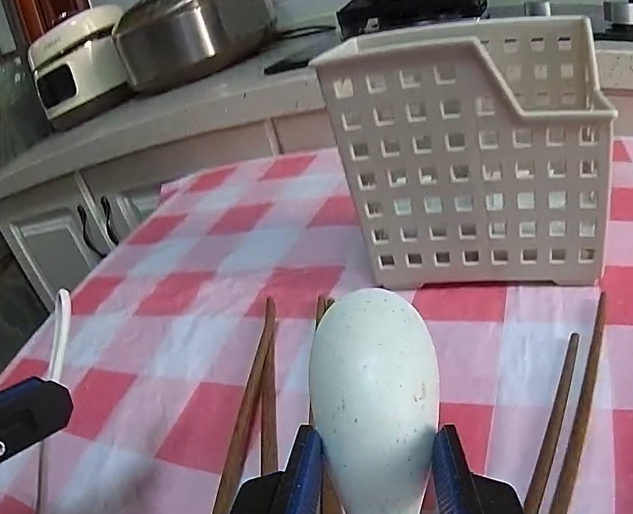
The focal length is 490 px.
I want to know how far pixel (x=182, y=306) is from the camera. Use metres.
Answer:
Approximately 0.358m
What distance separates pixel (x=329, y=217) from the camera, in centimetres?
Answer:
Approximately 41.4cm
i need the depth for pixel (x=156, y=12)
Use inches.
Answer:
Approximately 29.4in
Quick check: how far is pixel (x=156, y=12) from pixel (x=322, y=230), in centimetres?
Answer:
Approximately 61.5cm
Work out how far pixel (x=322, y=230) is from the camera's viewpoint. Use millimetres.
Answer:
Approximately 395mm
